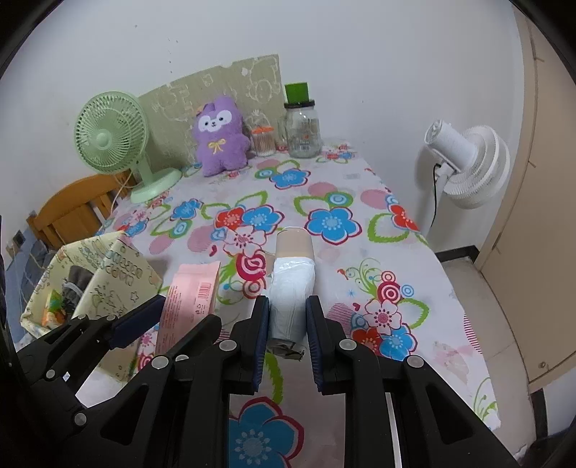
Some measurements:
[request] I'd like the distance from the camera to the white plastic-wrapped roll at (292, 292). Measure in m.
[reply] 0.127 m
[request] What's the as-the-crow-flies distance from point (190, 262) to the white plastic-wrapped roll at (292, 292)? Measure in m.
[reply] 0.222 m
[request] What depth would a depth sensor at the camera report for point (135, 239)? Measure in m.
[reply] 0.377 m
